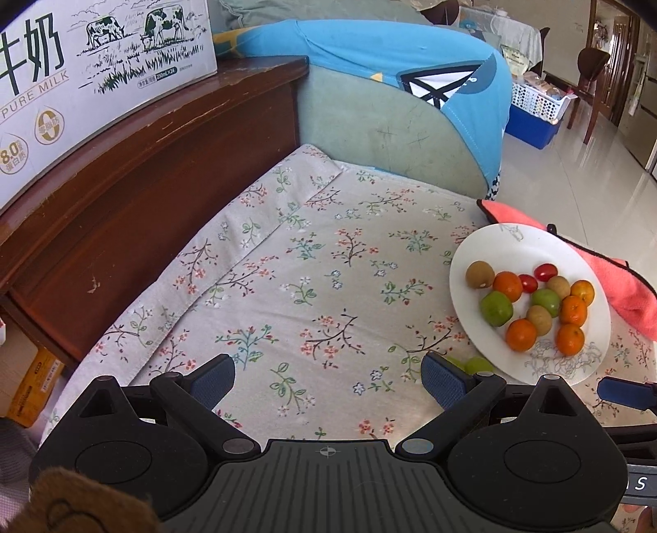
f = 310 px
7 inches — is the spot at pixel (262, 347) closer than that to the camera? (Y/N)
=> N.
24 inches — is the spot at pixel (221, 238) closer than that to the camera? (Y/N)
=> Y.
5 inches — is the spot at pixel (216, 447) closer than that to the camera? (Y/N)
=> Y.
